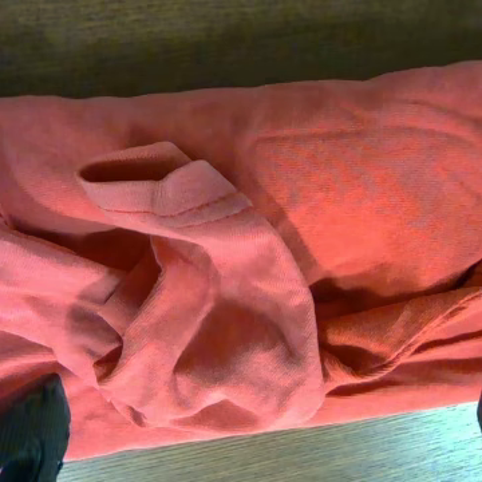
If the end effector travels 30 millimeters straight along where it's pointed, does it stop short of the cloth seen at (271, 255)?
Yes.

